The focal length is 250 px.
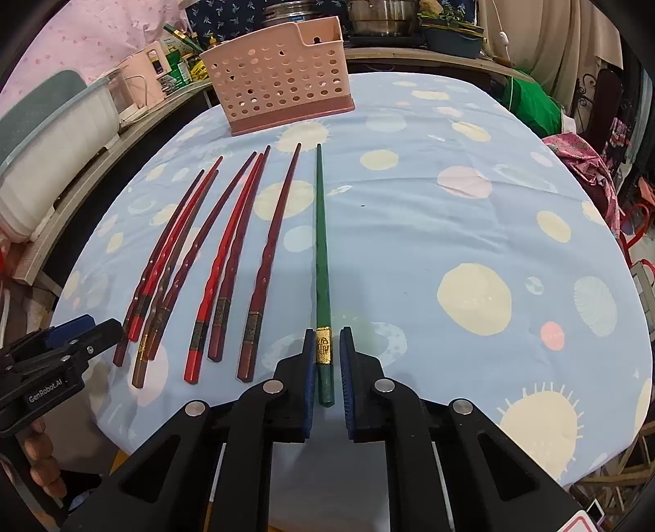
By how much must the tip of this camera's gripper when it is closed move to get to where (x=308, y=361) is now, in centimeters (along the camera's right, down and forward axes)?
(-0.9, -0.3, -3.4)

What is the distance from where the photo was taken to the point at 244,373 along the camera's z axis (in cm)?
12.2

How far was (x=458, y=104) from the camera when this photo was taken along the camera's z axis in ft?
0.92

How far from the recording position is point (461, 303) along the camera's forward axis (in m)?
0.13

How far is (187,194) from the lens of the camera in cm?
24.0

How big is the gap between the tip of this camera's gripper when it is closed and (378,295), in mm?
38

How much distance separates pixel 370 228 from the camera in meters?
0.17

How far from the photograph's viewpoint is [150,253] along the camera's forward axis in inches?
7.89

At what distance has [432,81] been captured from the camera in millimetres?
371

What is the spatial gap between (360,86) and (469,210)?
0.36m

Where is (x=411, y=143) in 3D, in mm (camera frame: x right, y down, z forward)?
(82, -131, 219)

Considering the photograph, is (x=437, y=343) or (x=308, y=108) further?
(x=308, y=108)

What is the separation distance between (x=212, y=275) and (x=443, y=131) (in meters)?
0.27

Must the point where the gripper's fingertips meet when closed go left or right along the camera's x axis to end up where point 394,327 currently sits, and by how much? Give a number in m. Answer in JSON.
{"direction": "right", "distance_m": 0.033}

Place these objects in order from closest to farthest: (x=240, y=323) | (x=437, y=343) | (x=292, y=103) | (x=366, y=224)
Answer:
1. (x=437, y=343)
2. (x=240, y=323)
3. (x=366, y=224)
4. (x=292, y=103)

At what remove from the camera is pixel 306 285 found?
15.1 cm

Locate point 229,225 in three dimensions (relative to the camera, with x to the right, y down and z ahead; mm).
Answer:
(-80, -40, 192)

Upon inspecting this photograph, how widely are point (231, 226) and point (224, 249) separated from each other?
0.076 feet

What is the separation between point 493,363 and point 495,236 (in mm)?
87

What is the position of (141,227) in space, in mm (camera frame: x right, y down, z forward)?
(-217, -55, 231)

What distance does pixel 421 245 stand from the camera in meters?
0.15

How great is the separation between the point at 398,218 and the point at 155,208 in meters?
0.27

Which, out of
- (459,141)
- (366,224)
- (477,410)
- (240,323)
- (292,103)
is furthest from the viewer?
(292,103)

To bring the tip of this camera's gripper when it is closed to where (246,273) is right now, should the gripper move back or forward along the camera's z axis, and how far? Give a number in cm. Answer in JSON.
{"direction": "forward", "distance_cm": 3.5}

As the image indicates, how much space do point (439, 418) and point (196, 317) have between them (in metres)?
0.15

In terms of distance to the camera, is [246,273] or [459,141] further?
[459,141]
